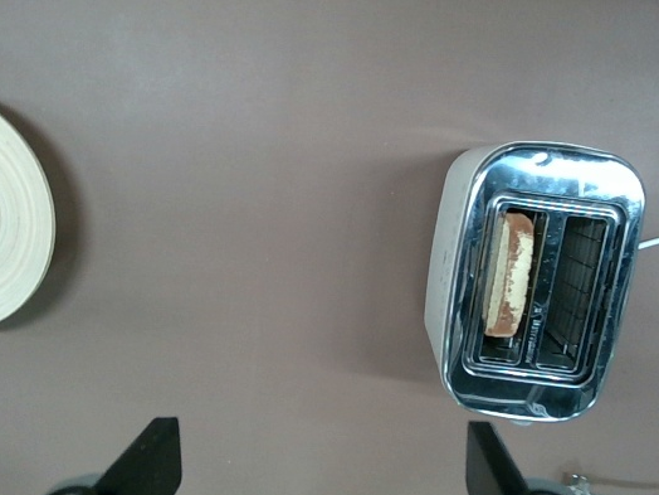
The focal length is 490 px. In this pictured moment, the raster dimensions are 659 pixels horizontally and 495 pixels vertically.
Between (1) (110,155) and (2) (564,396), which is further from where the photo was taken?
(1) (110,155)

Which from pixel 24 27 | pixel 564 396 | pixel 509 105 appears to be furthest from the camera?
pixel 24 27

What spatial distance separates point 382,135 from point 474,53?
0.460 feet

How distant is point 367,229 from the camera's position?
1.966 feet

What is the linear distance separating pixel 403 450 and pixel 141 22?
2.055ft

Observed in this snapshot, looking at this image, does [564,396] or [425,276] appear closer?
[564,396]

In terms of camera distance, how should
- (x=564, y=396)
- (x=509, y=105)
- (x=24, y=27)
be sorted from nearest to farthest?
(x=564, y=396) < (x=509, y=105) < (x=24, y=27)

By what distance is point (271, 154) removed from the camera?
0.594 meters

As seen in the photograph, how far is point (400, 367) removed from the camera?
2.053 feet

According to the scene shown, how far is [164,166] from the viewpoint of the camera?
23.99 inches

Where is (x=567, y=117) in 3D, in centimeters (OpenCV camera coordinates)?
(28.1, -15.3, 55.6)

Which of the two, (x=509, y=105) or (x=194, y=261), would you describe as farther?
(x=194, y=261)

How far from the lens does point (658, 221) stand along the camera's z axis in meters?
0.565

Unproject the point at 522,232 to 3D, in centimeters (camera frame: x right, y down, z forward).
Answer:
(15.2, -1.2, 37.3)

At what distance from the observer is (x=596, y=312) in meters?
0.417

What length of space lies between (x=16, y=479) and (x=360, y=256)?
58.1 cm

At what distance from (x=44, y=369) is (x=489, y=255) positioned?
1.975 feet

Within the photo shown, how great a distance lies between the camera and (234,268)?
2.045 feet

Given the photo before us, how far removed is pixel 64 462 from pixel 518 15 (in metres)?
0.827

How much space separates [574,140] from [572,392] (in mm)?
300

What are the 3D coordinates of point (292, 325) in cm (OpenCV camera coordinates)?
(-4.7, 10.0, 62.9)

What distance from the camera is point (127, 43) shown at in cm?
58.8

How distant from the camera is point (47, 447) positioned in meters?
0.691
